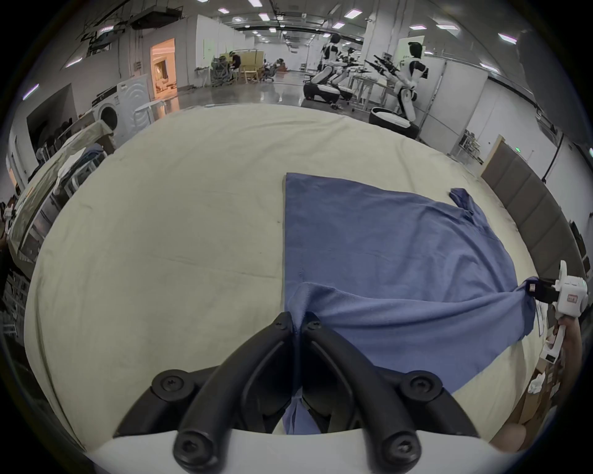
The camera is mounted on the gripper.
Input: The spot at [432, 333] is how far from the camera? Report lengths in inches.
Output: 5.4 inches.
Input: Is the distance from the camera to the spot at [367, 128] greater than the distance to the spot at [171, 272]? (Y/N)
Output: Y.
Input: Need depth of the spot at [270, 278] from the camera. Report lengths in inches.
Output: 6.8 inches.
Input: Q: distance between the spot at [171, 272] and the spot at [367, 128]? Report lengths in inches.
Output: 29.6 inches.
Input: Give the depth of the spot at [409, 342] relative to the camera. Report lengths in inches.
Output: 5.2 inches.
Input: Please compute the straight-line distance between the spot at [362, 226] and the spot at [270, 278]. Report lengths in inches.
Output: 5.6 inches.
